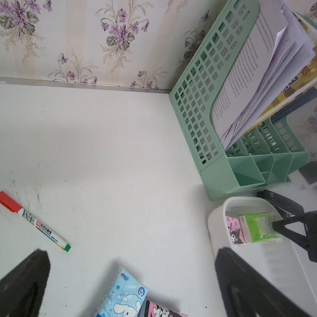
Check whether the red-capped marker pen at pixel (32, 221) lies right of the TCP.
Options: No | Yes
No
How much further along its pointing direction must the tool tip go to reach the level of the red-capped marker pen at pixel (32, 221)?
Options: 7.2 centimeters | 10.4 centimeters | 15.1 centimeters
15.1 centimeters
